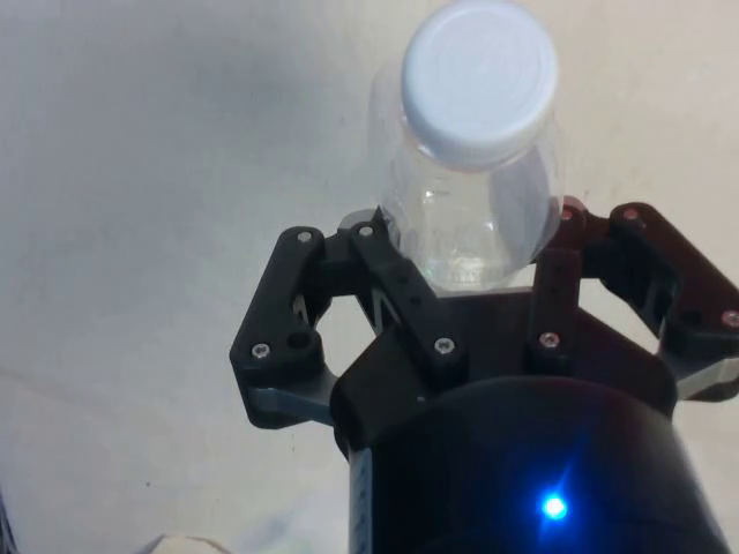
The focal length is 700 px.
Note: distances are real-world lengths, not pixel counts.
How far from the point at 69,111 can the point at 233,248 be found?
0.400 feet

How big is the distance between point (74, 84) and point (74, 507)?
413 mm

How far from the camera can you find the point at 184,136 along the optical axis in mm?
389

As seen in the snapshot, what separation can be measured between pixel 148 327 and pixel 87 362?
2.33 inches

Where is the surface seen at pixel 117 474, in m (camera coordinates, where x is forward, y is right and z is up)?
(0.599, -0.216, -0.157)

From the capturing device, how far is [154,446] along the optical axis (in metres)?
0.58

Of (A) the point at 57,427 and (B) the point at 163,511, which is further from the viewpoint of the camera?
(B) the point at 163,511

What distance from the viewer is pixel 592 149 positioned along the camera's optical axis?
1.364 ft

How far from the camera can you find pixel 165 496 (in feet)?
2.06

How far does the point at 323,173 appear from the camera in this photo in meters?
0.41

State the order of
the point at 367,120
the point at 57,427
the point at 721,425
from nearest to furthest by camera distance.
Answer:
the point at 367,120 → the point at 57,427 → the point at 721,425

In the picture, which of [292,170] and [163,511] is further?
[163,511]

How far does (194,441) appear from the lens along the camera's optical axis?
576 millimetres

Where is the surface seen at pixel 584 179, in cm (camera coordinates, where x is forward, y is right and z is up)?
(42.9, 13.0, 6.7)

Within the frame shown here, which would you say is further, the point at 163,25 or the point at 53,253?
the point at 53,253

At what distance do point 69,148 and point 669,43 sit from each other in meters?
0.33

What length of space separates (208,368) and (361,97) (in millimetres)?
242

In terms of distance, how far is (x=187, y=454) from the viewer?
58.7 centimetres

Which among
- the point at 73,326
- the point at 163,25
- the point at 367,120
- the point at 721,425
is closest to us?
the point at 163,25

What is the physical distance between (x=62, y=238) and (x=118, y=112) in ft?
0.32

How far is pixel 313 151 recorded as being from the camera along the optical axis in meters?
0.40

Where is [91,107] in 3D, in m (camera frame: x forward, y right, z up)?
(0.373, -0.147, 0.096)

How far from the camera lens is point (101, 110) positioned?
0.37 meters
